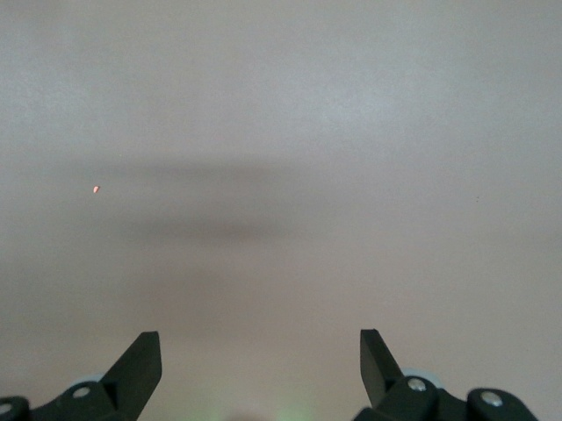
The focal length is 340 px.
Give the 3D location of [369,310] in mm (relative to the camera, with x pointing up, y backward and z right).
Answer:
(-181, -624, 158)

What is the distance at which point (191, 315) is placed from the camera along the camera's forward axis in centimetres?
63.5

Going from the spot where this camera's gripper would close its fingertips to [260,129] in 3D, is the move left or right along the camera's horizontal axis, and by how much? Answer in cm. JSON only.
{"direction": "left", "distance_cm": 2.7}

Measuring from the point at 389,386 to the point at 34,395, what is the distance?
855mm

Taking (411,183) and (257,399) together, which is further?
(257,399)

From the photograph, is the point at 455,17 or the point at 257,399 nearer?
the point at 455,17

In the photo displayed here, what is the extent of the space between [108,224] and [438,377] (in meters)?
0.683

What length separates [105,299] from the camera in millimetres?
634

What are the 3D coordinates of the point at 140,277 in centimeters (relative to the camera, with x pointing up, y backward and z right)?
(-12.1, -62.2, -26.3)

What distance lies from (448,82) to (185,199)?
0.468 metres

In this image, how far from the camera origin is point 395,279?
609mm

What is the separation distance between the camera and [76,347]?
2.166ft

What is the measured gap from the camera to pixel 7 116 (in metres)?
0.562

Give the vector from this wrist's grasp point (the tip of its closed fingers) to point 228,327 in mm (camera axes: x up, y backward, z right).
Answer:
(-158, -475, -92)

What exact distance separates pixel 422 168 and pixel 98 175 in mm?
550

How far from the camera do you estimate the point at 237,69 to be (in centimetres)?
53.5

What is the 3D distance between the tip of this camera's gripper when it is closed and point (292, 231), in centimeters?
43.2

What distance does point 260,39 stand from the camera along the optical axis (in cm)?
52.3

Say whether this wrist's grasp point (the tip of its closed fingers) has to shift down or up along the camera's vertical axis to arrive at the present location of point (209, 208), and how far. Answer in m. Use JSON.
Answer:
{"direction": "up", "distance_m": 0.066}

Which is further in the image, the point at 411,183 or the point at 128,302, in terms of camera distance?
the point at 128,302

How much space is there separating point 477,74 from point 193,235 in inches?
21.00

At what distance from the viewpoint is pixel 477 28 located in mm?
511

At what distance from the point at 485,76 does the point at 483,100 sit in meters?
0.035

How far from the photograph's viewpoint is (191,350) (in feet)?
2.142

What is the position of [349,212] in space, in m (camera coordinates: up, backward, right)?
(-0.001, -0.583, 0.114)

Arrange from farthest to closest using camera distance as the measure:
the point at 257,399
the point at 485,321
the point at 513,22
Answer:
the point at 257,399
the point at 485,321
the point at 513,22

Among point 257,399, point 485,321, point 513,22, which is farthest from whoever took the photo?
point 257,399
